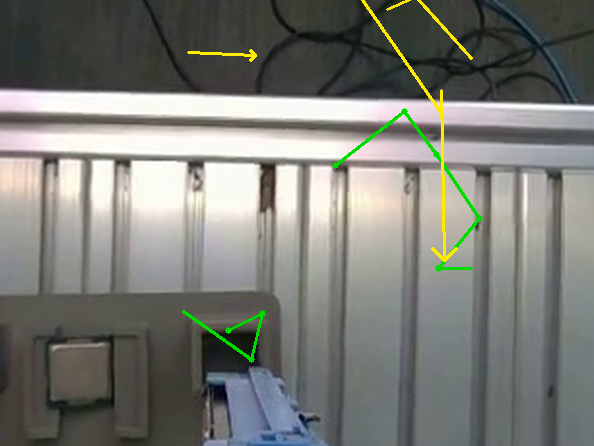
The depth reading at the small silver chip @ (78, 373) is 0.393 m.
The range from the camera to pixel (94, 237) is 0.417 m.
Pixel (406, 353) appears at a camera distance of 0.437 m.
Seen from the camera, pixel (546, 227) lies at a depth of 0.449 m.
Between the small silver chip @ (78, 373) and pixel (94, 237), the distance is 0.075 m.
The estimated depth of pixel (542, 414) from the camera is 0.441 m.
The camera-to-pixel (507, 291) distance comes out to 0.441 m.
